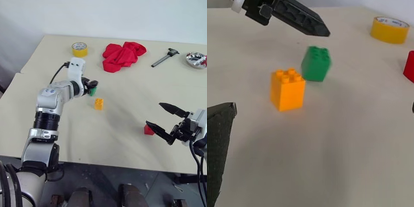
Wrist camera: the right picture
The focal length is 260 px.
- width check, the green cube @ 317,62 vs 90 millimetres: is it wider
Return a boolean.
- False
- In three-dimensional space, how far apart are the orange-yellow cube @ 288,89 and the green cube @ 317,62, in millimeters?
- 59 millimetres
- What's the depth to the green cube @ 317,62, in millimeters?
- 336 millimetres
